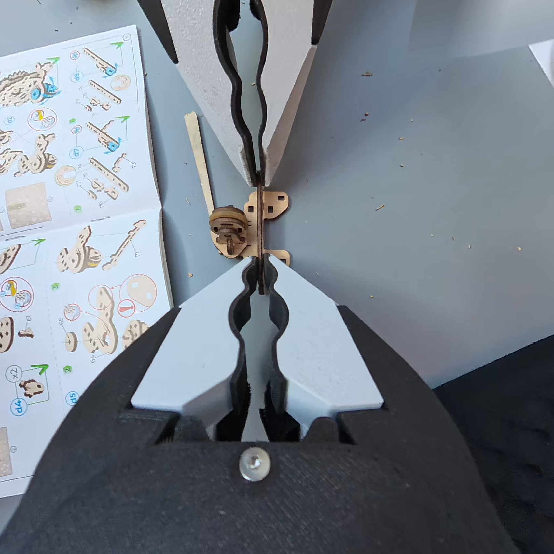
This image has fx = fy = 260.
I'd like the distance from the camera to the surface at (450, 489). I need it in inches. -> 2.0 inches.
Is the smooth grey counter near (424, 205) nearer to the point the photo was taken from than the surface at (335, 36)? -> Yep.
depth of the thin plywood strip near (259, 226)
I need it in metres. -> 0.150 metres.
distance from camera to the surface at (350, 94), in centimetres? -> 18.6 centimetres.
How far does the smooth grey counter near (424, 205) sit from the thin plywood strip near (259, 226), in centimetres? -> 10.4 centimetres.
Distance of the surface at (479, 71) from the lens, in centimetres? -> 18.7 centimetres.
